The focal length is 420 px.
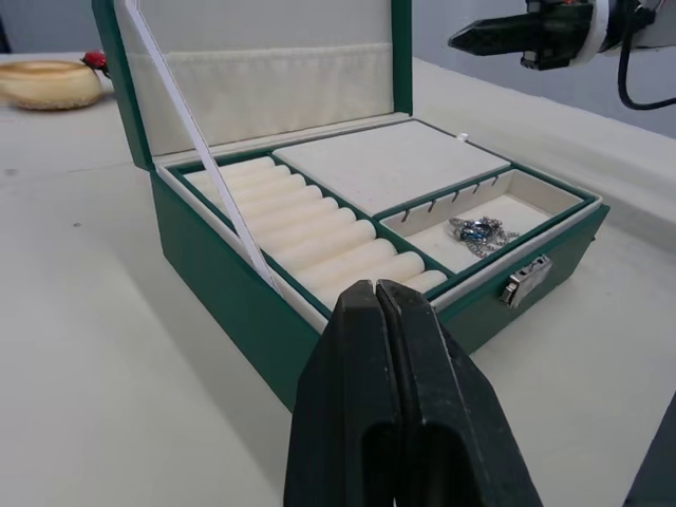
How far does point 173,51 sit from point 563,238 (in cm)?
25.0

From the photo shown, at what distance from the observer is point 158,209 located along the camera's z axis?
0.799ft

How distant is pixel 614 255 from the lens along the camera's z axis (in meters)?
0.341

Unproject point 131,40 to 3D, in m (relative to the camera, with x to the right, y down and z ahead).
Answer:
(-0.111, -0.113, 0.224)

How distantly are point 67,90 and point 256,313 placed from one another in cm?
39.7

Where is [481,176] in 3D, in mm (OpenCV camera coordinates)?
(97, -51, 286)

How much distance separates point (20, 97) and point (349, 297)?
49.8 cm

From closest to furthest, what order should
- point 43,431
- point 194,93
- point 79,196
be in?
1. point 43,431
2. point 194,93
3. point 79,196

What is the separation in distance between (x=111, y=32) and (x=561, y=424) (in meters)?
0.295

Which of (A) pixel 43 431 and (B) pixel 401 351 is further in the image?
(A) pixel 43 431

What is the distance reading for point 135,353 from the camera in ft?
0.685

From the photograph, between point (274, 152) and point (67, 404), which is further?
point (274, 152)

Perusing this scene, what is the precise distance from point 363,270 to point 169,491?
116 millimetres

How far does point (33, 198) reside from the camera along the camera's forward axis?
12.06 inches

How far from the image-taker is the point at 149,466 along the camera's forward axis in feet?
0.542

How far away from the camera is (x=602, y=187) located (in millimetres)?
447

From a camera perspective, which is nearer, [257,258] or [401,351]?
[401,351]

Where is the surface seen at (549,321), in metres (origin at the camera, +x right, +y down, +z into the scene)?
(0.134, 0.045, 0.266)

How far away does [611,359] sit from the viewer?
24.4cm

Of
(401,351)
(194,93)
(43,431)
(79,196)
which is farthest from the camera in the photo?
(79,196)

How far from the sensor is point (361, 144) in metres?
0.299

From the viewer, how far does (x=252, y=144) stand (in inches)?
10.94
